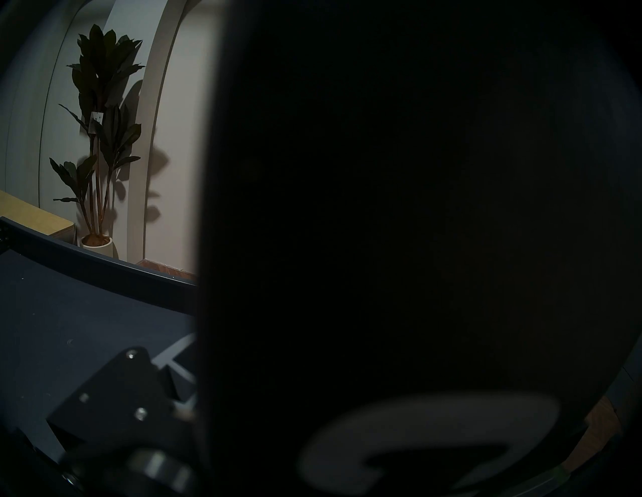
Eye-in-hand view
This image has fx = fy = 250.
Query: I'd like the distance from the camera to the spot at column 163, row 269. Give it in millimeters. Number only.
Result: 1765
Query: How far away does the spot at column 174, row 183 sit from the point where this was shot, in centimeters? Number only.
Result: 158.9
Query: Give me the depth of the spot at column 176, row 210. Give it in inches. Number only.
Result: 65.2
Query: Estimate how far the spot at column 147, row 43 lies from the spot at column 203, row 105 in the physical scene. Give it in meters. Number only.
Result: 0.504
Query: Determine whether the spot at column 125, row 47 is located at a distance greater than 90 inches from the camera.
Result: no
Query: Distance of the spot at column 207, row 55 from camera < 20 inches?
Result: no
